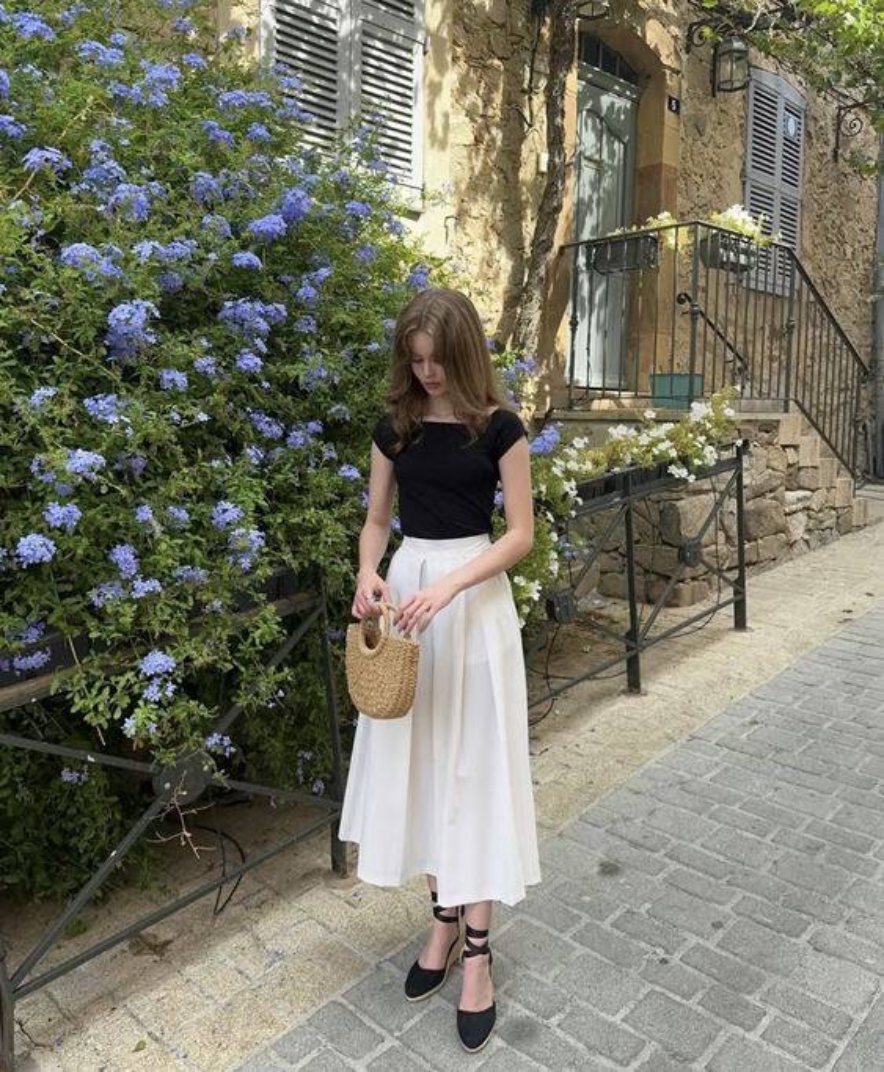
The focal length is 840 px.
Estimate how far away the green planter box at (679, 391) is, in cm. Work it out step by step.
Endpoints: (650, 390), (702, 390)
True size ~ 37.8 cm
Size in the image = 702 - 650 = 52 px
Depth = focal length * true size / size in the image = 840 * 37.8 / 52 = 610.6 cm
